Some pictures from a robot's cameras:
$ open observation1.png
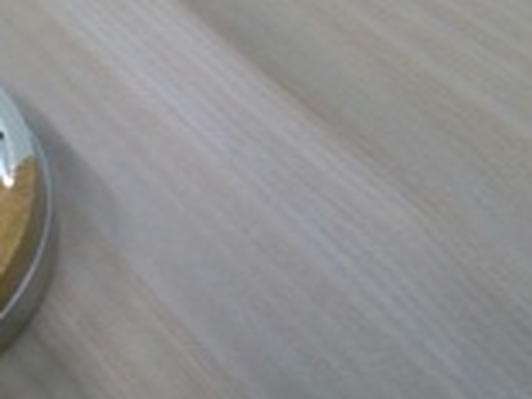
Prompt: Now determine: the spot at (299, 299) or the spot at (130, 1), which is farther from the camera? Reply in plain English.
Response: That would be the spot at (130, 1).

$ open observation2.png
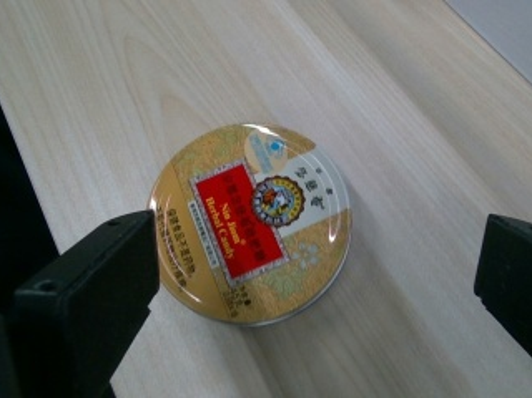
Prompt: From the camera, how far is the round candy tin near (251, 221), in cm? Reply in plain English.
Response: About 12.1 cm.

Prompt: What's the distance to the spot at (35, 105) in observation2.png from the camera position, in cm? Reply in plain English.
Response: Around 17.2 cm.

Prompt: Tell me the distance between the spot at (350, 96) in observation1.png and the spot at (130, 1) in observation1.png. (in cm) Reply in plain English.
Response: Somewhere around 5.8 cm.

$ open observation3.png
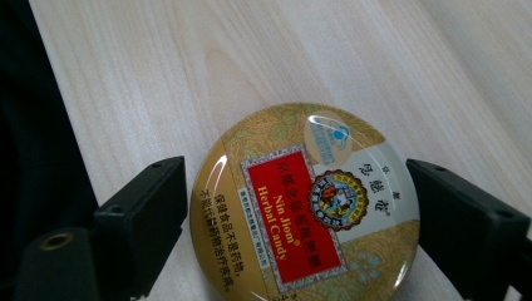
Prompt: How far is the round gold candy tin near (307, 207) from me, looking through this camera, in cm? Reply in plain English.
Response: About 8.3 cm from the camera.

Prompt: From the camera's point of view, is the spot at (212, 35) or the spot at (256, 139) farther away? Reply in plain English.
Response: The spot at (212, 35) is the farther one.

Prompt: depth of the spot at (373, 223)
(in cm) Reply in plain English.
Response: 8.1 cm.

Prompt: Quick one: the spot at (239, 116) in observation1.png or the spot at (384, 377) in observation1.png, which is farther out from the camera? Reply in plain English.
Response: It would be the spot at (239, 116) in observation1.png.

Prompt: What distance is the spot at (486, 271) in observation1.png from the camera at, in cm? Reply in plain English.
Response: Roughly 15.3 cm from the viewpoint.

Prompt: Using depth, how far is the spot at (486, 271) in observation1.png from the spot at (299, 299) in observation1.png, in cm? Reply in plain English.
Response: My estimate is 3.7 cm.

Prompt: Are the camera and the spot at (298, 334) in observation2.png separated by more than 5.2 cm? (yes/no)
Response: yes

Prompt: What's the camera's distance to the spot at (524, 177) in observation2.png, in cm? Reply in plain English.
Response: That's 13.9 cm.

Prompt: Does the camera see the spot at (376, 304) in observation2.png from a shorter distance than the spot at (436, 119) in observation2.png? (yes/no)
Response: yes

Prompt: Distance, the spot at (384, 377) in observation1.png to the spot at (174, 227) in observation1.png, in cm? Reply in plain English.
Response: My estimate is 5.0 cm.

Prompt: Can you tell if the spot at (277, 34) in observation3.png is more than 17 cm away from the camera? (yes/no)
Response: no

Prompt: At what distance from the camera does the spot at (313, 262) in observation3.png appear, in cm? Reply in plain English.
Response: Depth: 8.0 cm.

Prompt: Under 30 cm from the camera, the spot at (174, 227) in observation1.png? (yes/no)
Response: yes

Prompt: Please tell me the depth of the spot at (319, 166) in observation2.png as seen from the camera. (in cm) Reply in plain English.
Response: Maybe 12.5 cm.

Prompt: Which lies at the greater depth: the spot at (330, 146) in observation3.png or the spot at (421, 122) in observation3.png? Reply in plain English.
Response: The spot at (421, 122) in observation3.png, I'd say.

